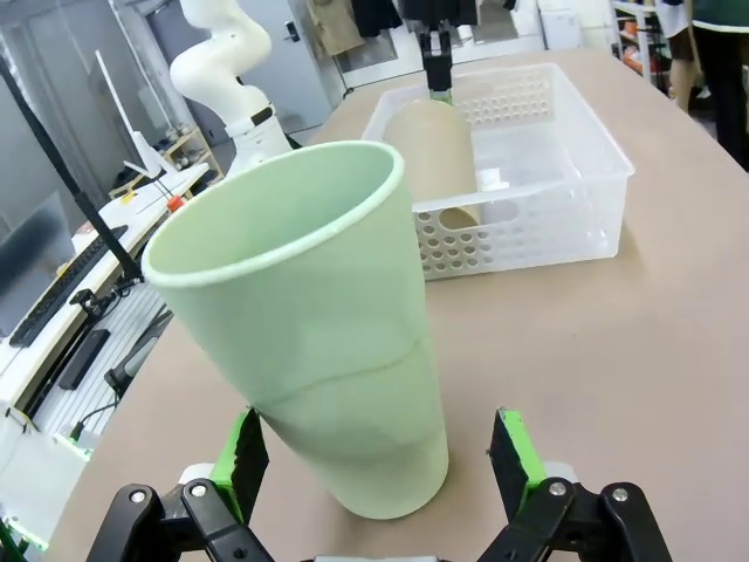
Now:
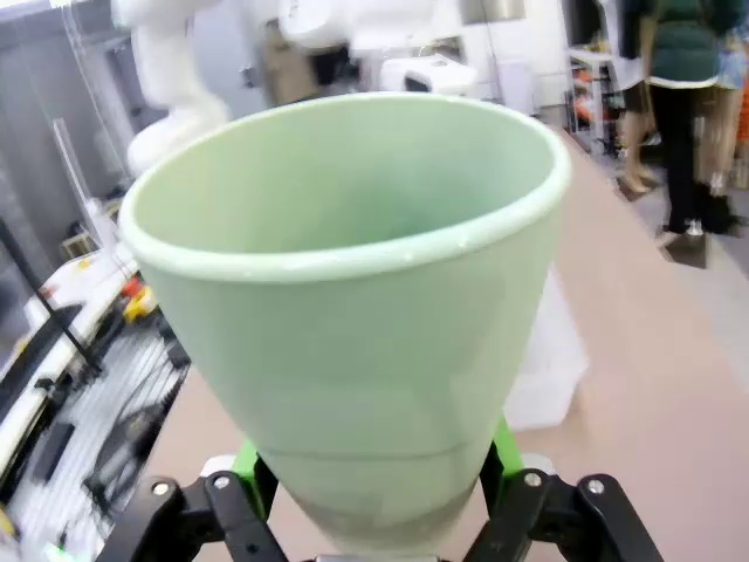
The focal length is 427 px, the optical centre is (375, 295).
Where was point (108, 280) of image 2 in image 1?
[151, 207]
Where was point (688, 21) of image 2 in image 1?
out of view
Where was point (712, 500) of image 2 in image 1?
out of view
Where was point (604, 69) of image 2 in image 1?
[649, 20]
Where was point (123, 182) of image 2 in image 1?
[169, 133]
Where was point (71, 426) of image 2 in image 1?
[107, 334]
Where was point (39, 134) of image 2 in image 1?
[82, 90]
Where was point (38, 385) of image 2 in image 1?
[73, 302]
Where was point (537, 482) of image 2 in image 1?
on the gripper
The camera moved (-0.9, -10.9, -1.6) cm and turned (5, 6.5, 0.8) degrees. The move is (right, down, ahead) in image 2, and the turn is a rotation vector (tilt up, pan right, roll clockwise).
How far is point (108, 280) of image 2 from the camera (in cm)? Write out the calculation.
Same point in image 1: (151, 207)
Lens distortion: too large to triangulate
Estimated depth ~ 102.1 cm
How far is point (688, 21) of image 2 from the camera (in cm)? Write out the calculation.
Same point in image 1: out of view, so can't triangulate
Estimated depth ~ 105.1 cm
